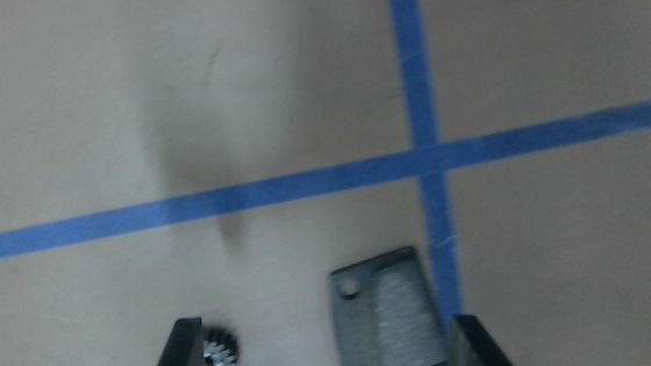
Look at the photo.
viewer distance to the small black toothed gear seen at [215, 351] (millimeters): 208
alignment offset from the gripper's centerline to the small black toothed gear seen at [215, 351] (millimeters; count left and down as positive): 38, 27
